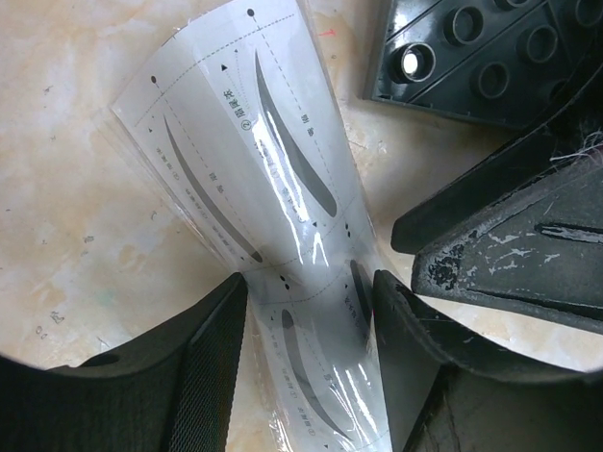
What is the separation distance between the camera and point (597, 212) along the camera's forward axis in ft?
0.37

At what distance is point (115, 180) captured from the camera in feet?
0.46

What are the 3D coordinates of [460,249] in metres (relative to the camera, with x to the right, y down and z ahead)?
(0.046, 0.007, 0.119)

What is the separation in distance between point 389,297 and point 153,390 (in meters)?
0.07

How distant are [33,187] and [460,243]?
134 mm

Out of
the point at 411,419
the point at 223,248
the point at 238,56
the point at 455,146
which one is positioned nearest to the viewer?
the point at 411,419

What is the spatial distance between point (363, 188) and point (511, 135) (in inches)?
2.76

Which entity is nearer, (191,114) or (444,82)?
(191,114)

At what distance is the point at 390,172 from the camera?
0.16 meters

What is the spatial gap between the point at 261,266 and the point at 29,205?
7.7 centimetres

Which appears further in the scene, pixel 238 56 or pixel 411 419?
pixel 238 56

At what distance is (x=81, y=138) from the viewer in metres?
0.14

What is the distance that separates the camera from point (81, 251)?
13.9 cm

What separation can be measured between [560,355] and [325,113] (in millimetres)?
160

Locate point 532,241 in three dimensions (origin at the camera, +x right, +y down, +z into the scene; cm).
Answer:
(6.5, 0.4, 11.6)

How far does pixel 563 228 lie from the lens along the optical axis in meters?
0.11

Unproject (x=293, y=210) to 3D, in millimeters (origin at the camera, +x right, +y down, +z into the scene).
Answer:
(-2, -5, 128)

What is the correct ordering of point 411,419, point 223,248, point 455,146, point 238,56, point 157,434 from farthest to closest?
1. point 455,146
2. point 223,248
3. point 238,56
4. point 411,419
5. point 157,434

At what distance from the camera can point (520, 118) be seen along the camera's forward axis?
164mm

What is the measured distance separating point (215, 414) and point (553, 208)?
0.10 meters

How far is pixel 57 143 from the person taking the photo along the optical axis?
13.4cm

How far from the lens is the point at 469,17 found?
15.6 centimetres

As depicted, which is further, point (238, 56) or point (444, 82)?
point (444, 82)
